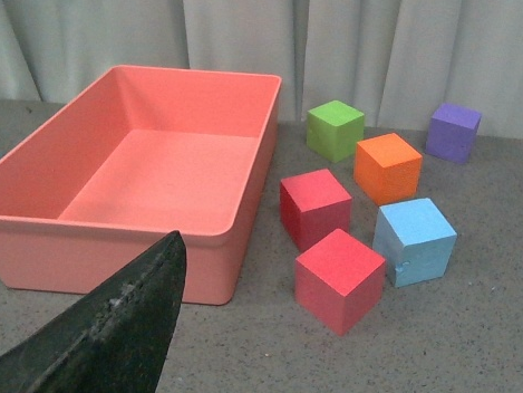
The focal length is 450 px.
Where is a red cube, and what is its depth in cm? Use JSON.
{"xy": [339, 271], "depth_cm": 38.6}
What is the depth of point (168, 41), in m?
0.686
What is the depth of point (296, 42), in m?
0.686
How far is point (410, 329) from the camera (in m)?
0.409
